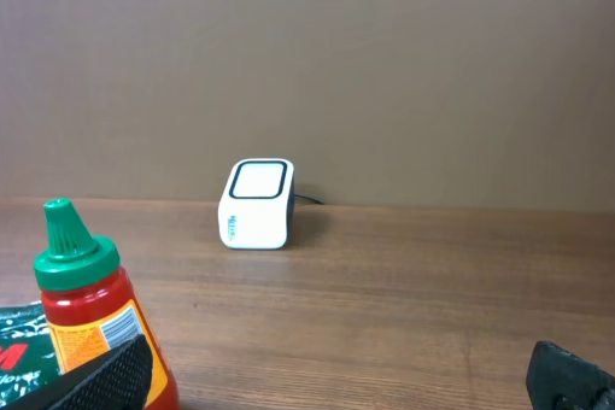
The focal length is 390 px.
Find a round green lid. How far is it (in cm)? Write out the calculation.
Location: (76, 263)
Edges: (76, 211), (76, 288)
Span in the image = 288 - 211 = 77 px
Actual span ≈ 4.2 cm
Depth = focal length × actual span / span in the image = 390 × 4.2 / 77 = 21.3 cm
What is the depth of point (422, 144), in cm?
58.6
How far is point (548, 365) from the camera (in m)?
0.086
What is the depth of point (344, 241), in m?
0.533
